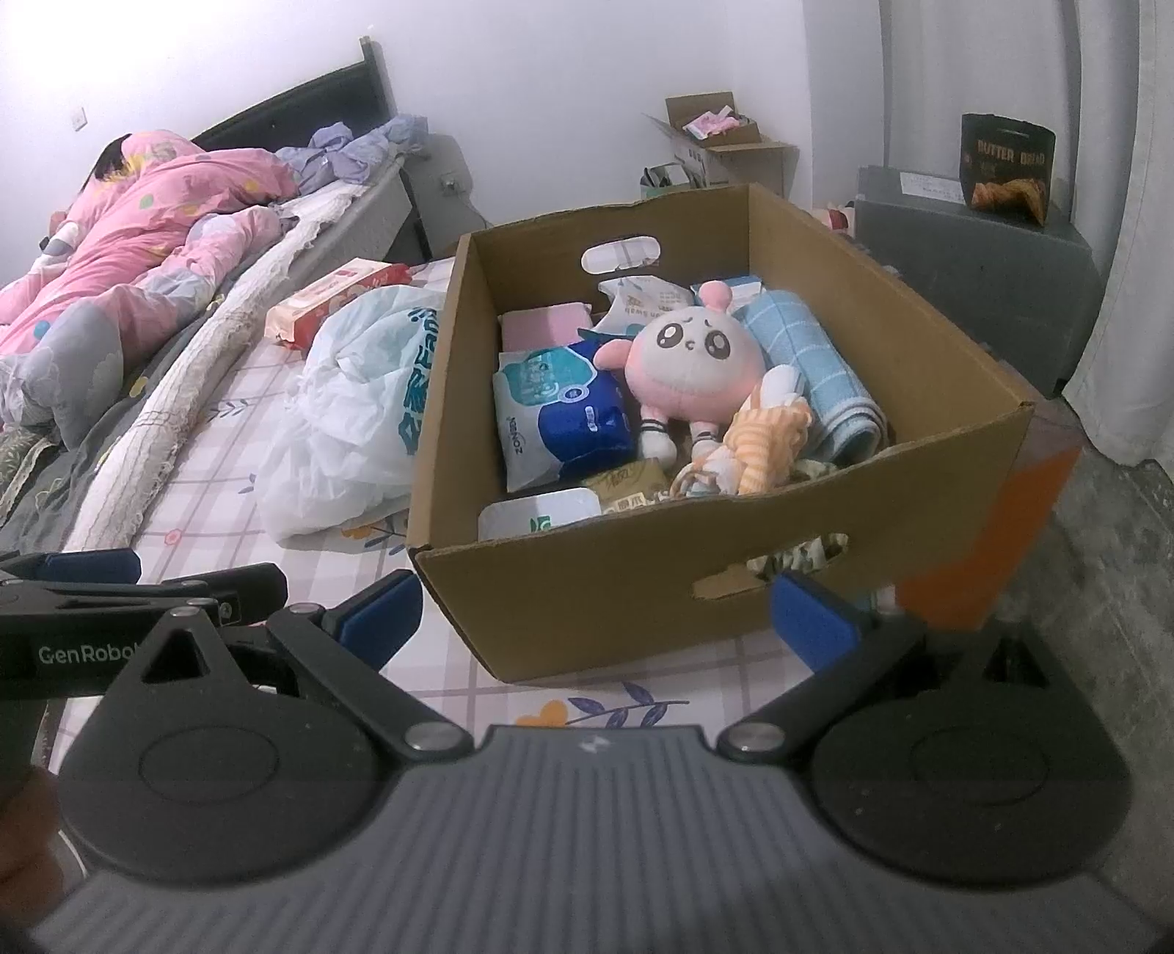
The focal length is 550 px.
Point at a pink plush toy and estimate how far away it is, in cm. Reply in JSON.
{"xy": [695, 362], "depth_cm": 36.0}
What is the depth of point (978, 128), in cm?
75.2
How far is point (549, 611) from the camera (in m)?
0.239
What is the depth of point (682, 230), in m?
0.509
